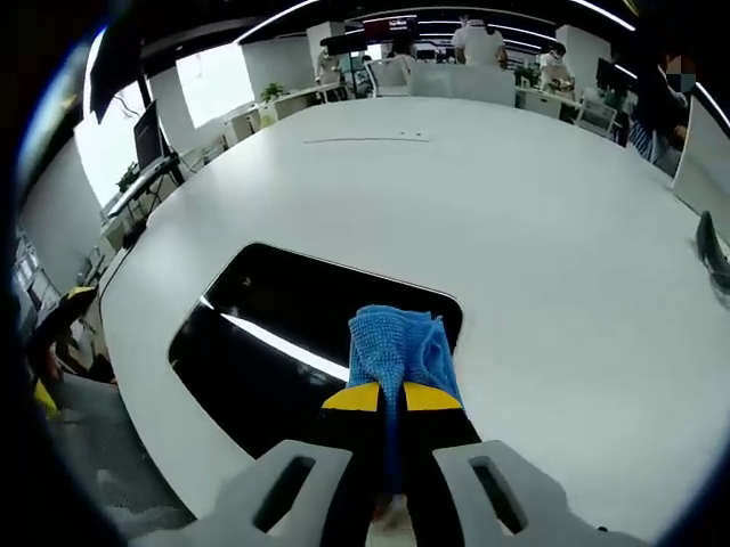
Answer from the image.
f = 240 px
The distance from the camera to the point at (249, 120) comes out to 3.33 metres.
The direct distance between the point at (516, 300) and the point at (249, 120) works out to 5.07 metres.
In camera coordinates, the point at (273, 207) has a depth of 0.29 metres.
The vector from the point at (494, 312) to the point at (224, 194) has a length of 0.48 metres.
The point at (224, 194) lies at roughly 0.37 metres from the camera.
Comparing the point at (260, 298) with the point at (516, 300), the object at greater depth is the point at (260, 298).
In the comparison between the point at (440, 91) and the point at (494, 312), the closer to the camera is the point at (494, 312).
